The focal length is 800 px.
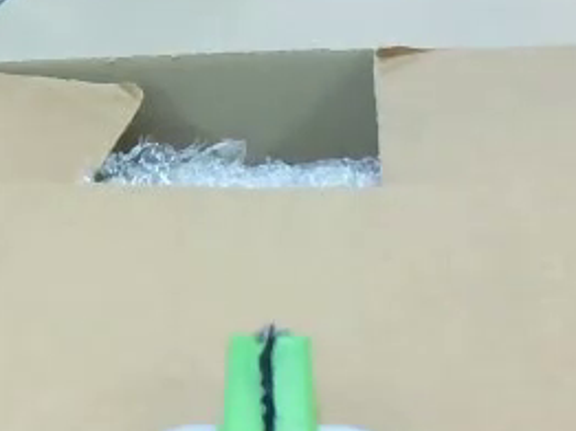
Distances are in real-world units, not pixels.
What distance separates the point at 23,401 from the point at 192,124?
23.2 cm

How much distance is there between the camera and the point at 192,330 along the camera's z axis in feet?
0.61

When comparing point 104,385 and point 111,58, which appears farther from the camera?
point 111,58

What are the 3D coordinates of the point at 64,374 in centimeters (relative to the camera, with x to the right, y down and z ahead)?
(-5.1, 3.8, 17.5)

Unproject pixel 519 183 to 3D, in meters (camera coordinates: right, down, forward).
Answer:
(0.072, -0.009, 0.236)

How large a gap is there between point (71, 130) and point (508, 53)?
0.621ft

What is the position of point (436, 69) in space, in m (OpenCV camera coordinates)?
(0.062, -0.060, 0.320)

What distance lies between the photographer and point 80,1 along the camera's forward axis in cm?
43.1

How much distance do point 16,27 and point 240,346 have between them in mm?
307

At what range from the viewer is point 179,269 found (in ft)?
0.67

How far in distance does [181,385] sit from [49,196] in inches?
3.66

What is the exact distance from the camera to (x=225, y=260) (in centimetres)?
20.8

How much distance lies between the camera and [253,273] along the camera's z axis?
20.3 centimetres

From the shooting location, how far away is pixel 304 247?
0.696ft

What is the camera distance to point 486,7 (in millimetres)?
370

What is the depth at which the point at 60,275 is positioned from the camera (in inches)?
8.01

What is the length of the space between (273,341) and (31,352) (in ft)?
0.20

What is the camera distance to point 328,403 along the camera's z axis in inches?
6.60

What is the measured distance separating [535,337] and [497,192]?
6.4cm

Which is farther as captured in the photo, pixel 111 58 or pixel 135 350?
pixel 111 58
